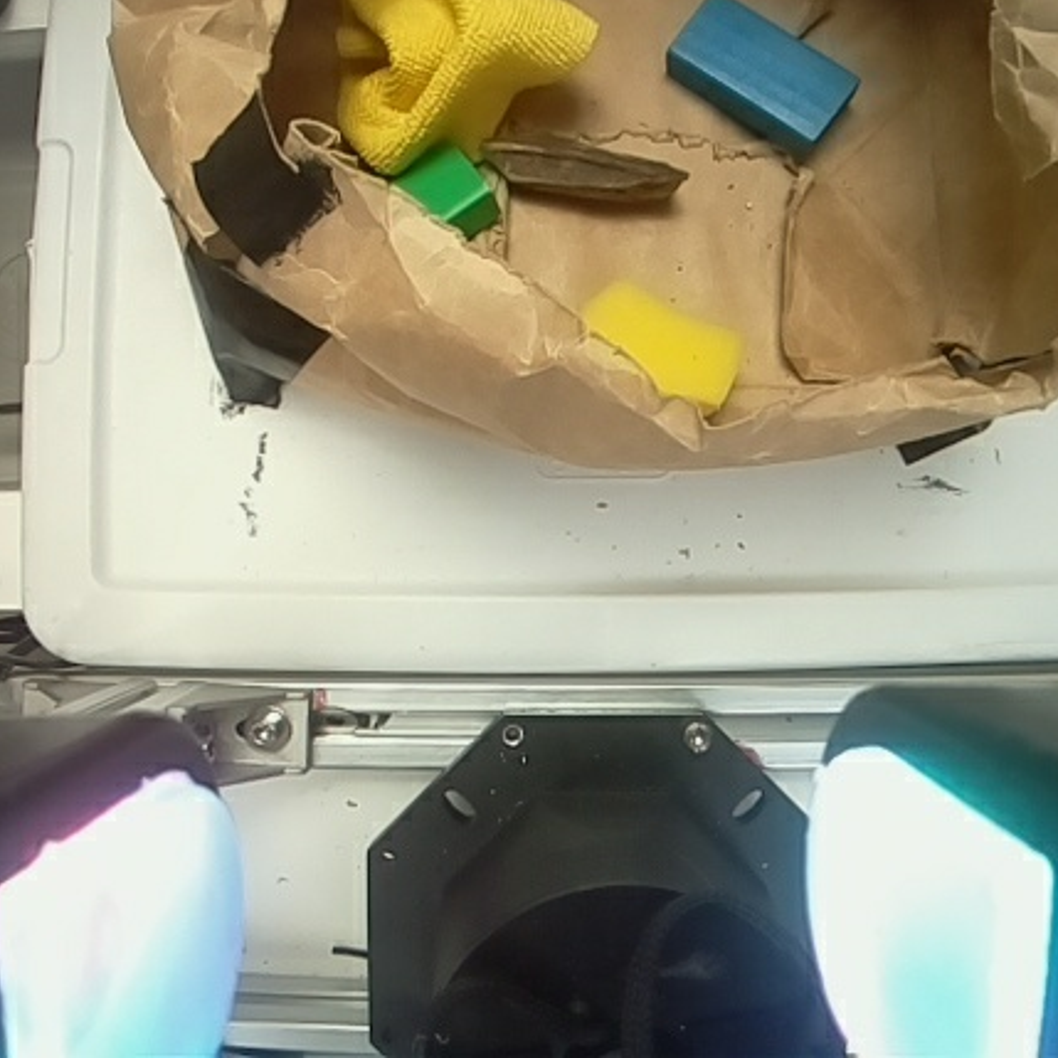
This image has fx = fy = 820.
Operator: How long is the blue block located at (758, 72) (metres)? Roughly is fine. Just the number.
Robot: 0.06
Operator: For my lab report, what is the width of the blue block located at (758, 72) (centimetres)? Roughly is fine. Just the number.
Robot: 3
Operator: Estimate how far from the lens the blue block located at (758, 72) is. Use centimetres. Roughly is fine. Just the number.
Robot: 27
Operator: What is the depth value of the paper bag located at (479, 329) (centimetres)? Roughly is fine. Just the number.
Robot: 16
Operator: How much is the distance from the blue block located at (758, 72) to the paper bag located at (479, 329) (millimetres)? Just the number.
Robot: 178
